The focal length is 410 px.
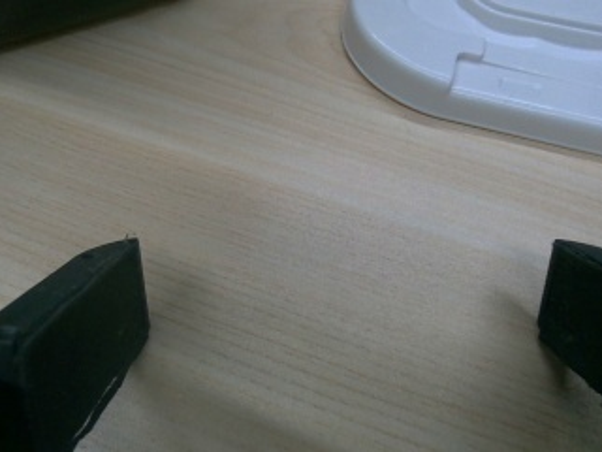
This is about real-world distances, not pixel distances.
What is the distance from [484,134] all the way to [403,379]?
78mm

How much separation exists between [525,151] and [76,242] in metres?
0.13

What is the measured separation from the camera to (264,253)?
106mm

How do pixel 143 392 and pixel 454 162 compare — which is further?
pixel 454 162

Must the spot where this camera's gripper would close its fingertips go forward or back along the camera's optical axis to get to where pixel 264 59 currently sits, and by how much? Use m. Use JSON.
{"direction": "forward", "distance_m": 0.027}

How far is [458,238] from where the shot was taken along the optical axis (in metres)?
0.11

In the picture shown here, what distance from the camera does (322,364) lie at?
0.306ft

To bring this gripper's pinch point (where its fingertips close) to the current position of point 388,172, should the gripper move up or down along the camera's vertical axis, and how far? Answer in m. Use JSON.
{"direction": "up", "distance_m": 0.024}

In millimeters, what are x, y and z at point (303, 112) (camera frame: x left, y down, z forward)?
(-1, -36, 128)

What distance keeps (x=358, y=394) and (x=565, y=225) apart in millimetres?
73

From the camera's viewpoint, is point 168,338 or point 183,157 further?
point 183,157

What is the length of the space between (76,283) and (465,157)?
0.10m

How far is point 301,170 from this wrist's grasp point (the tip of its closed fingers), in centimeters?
2.7

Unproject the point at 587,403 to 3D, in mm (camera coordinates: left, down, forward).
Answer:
(-64, 40, 89)

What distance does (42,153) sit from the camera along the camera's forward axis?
121 mm

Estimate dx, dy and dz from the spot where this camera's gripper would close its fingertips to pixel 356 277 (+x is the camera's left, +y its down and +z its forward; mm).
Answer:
(-4, 4, -9)

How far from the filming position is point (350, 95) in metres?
0.13

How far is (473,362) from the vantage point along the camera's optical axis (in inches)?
3.68

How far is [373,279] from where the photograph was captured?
0.10m

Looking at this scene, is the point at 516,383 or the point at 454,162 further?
the point at 454,162

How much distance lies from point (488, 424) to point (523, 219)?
55 millimetres

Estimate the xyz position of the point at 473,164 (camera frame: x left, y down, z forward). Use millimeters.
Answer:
(-51, -18, 119)

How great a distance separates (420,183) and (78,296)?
9.0cm

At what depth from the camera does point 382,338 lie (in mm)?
96

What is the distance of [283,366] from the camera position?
93 millimetres
